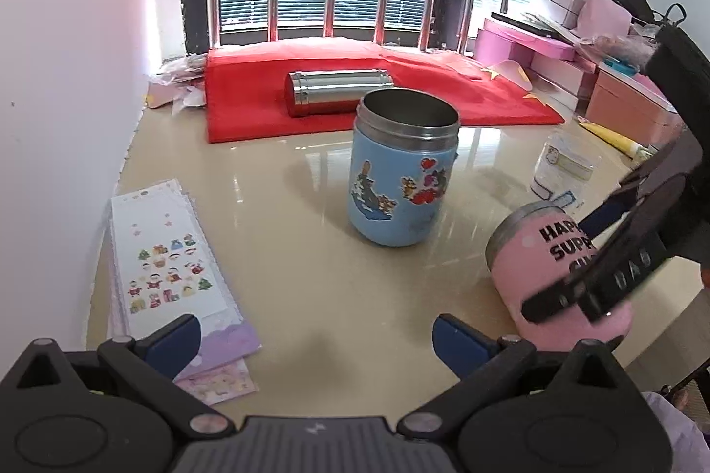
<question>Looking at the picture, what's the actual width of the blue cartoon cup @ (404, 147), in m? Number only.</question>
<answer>0.073</answer>
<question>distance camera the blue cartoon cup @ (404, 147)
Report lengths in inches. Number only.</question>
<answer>9.2</answer>
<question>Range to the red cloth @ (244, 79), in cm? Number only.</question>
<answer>51.4</answer>
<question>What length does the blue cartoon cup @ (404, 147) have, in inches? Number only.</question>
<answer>5.0</answer>
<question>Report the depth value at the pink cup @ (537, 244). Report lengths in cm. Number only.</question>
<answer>20.4</answer>
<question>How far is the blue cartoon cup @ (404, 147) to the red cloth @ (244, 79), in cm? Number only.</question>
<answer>37.2</answer>
